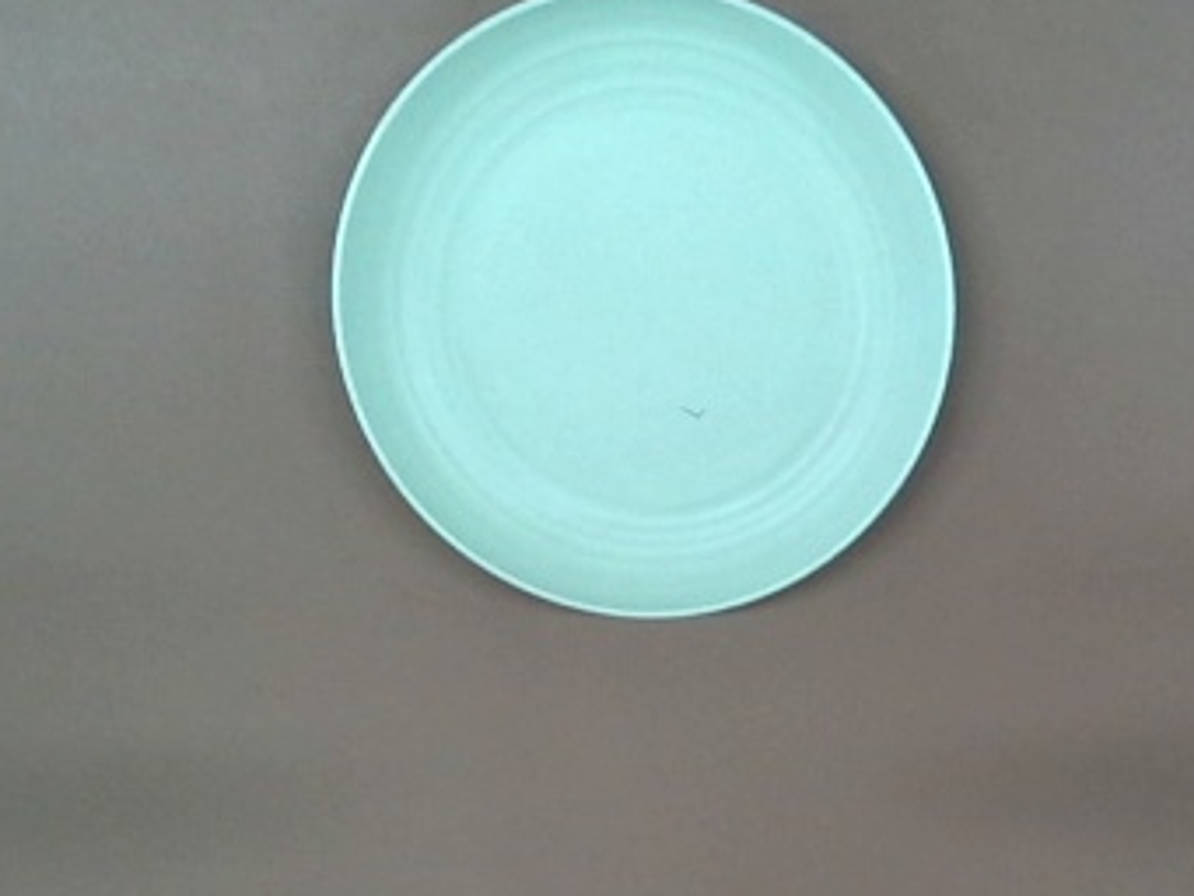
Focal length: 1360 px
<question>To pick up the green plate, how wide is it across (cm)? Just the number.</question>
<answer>23</answer>
